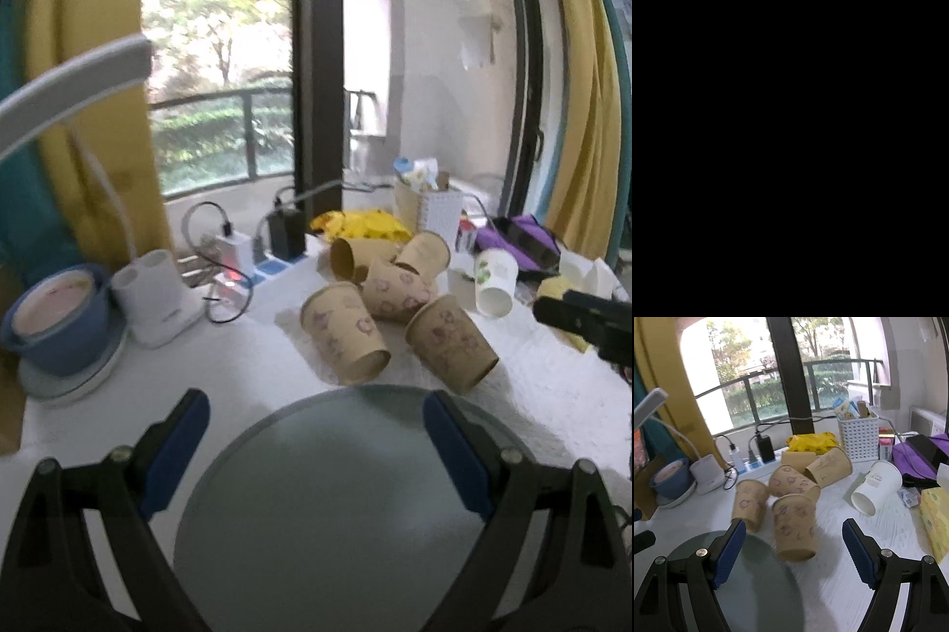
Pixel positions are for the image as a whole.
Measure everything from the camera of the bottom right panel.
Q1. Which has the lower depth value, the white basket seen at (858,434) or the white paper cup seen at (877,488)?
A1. The white paper cup

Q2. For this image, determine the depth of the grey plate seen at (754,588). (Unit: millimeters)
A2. Around 184 mm

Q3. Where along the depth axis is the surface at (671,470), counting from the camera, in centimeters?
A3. Around 41.8 cm

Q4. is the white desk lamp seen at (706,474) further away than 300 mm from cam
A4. Yep

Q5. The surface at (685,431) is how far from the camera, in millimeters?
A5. Around 392 mm

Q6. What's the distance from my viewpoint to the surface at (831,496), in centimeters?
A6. Around 31.8 cm

